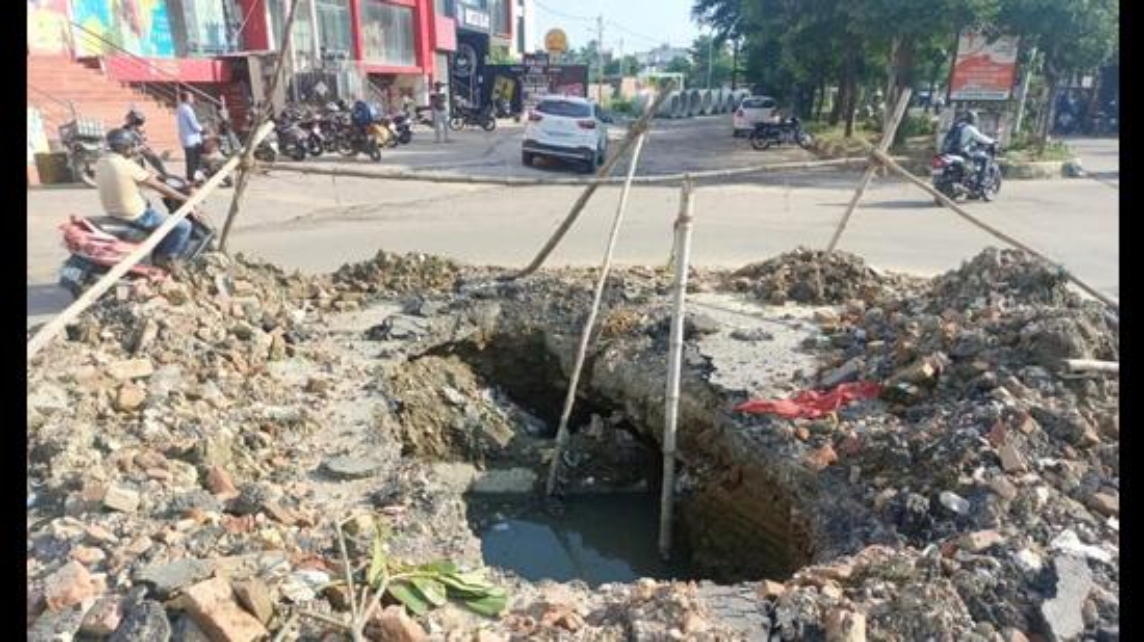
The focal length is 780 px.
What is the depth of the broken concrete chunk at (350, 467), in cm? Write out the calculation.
Endpoints: (321, 465), (379, 470)
Physical size ≈ 32.5 cm
Size in the image = √((379 - 321)² + (470 - 465)²) = 58 px
Distance from the camera = focal length × physical size / size in the image = 780 × 32.5 / 58 = 437.1 cm
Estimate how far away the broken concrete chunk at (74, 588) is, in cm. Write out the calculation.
Endpoints: (44, 586), (105, 586)
Physical size ≈ 22.9 cm
Size in the image = 105 - 44 = 61 px
Distance from the camera = focal length × physical size / size in the image = 780 × 22.9 / 61 = 292.8 cm
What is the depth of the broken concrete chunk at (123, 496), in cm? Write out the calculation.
Endpoints: (103, 498), (141, 498)
Physical size ≈ 17.5 cm
Size in the image = 141 - 103 = 38 px
Distance from the camera = focal length × physical size / size in the image = 780 × 17.5 / 38 = 359.2 cm
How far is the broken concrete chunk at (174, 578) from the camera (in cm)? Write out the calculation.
Endpoints: (134, 580), (214, 567)
Physical size ≈ 30.6 cm
Size in the image = √((214 - 134)² + (580 - 567)²) = 81 px
Distance from the camera = focal length × physical size / size in the image = 780 × 30.6 / 81 = 294.7 cm
